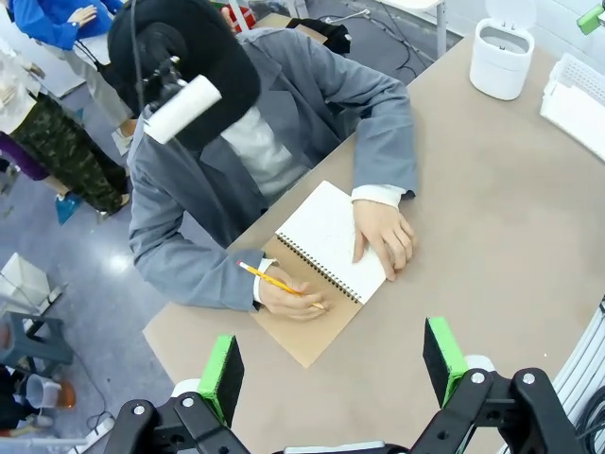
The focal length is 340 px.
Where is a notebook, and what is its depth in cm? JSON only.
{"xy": [314, 243], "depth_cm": 59.9}
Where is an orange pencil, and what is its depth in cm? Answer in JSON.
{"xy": [249, 269], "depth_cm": 53.7}
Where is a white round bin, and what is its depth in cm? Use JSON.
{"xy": [490, 79], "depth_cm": 60.5}
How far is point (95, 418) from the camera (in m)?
1.42
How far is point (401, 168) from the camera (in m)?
0.57
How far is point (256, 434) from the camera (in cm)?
49.0
